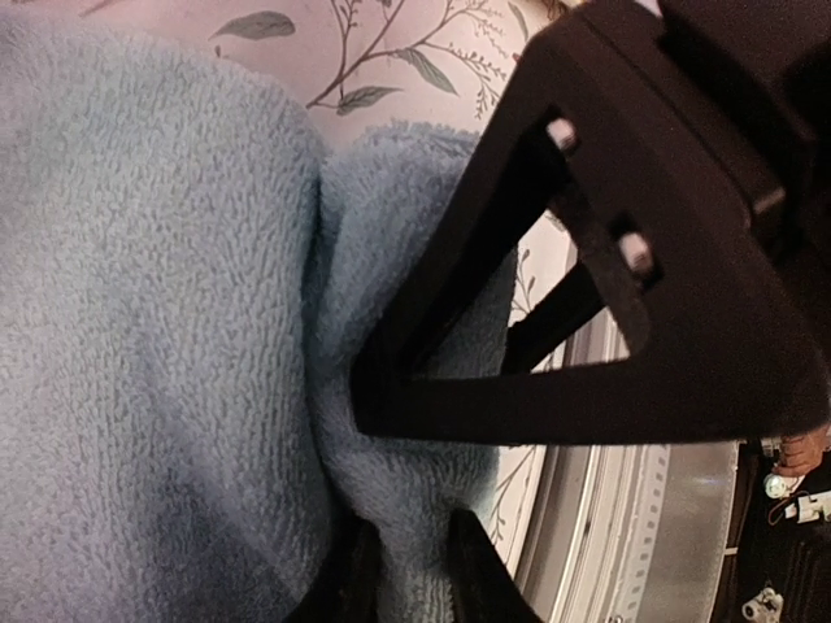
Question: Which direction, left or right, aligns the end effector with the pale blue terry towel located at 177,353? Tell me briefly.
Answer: left

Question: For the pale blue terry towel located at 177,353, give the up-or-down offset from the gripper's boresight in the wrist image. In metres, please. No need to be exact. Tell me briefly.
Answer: Roughly 0.05 m up.

